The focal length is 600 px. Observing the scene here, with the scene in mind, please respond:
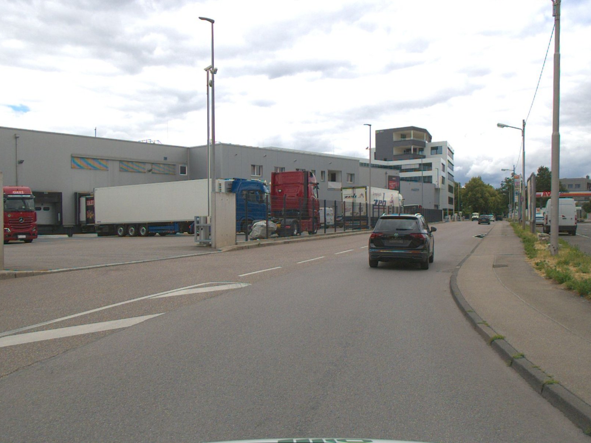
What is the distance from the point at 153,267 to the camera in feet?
54.9

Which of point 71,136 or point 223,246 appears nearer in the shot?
point 223,246

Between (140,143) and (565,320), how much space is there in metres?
65.5

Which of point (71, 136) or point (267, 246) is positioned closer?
point (267, 246)

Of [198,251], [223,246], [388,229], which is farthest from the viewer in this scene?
[223,246]

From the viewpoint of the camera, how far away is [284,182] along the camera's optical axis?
37.9 metres

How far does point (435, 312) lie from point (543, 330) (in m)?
2.25

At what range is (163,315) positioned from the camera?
914 cm

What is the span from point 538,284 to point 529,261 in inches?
234

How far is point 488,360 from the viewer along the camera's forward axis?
6561 millimetres

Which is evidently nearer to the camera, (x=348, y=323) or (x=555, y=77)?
(x=348, y=323)

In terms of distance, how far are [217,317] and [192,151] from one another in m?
66.8

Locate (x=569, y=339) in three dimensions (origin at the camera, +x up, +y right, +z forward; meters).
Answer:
(-1.31, 3.20, 6.99)

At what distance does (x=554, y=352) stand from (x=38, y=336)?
19.7ft

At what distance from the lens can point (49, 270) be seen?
14.2m

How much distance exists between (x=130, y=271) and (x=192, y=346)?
8962 millimetres

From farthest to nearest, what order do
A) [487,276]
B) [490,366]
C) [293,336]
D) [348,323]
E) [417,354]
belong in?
1. [487,276]
2. [348,323]
3. [293,336]
4. [417,354]
5. [490,366]

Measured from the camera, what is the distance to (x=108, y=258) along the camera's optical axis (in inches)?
720

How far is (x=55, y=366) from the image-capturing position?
19.4 ft

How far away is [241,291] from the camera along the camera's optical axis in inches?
480

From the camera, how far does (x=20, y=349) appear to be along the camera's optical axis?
6.66 meters

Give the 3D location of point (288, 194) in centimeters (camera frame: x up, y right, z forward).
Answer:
(164, -45, 3775)

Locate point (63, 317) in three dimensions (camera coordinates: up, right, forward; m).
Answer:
(-1.32, -3.34, 8.58)
